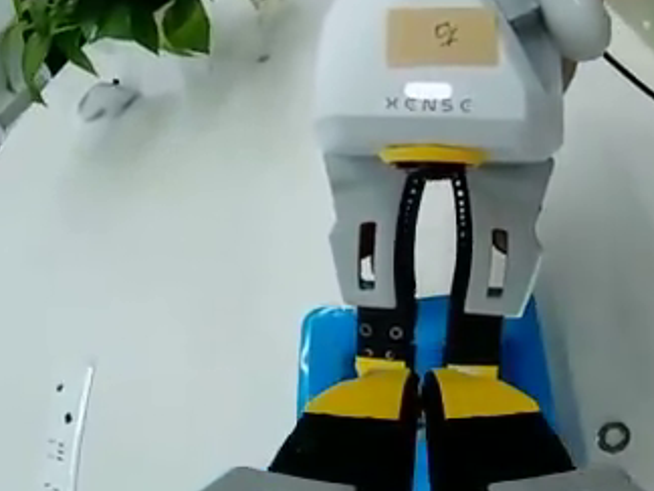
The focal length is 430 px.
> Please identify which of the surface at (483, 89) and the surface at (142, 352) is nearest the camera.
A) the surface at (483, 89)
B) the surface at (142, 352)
A
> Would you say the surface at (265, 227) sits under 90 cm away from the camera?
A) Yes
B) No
A
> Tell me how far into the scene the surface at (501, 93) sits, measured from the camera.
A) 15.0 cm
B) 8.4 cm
B
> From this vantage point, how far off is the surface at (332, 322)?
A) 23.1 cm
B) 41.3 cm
A
